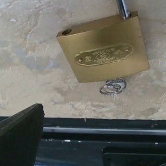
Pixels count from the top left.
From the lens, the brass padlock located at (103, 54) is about 6.9 in away.
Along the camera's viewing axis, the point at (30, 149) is 5.1 in out.
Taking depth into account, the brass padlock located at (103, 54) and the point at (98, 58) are 0.2 in apart.
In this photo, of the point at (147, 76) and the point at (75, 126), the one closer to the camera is the point at (147, 76).
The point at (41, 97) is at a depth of 9.7 in.
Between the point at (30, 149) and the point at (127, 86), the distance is 4.7 in.
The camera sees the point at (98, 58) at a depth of 7.0 in.
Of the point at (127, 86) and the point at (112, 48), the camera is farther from the point at (127, 86).
